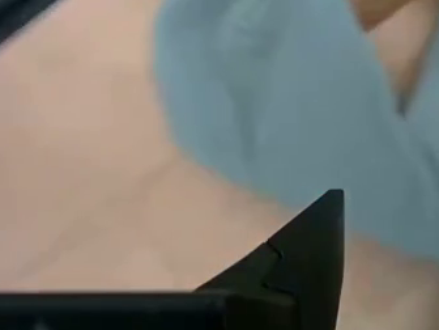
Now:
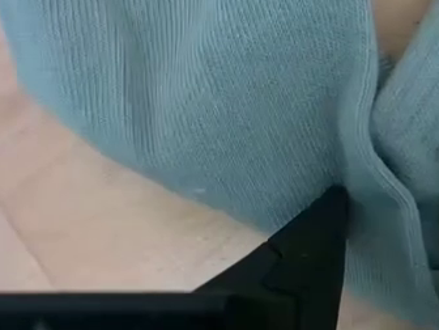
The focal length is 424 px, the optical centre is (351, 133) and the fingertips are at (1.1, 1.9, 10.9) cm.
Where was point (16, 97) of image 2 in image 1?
[173, 160]
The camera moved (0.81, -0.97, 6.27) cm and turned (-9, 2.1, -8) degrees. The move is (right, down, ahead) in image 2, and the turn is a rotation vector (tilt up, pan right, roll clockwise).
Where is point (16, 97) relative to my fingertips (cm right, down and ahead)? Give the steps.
Match in image 1: (173, 160)
Lens distortion: small
With the camera's turn undone = (173, 160) rotated by (9, -2.1, 8) degrees = (156, 67)
Shift in x = 156 - 16 = 140 px
Pixels from centre = 156 - 351 = -195 px
Depth = (focal length * move right - pixels from centre * move ahead) / shift = (424 * 0.81 - (-195) * 6.27) / 140 = (343.44 - (-1222.65)) / 140 = 1566.09 / 140 = 11.2 cm
Right of the camera = (x - centre x) * depth / focal length = (16 - 351) * 11.2 / 424 = -8.8 cm
Down from the camera = (y - centre y) * depth / focal length = (97 - 133) * 11.2 / 424 = -1.0 cm
Offset = (right, down, depth) - fingertips = (-8.8, -1.0, 11.2) - (1.1, 1.9, 10.9) = (-9.9, -2.9, 0.3) cm
Between the fingers? no
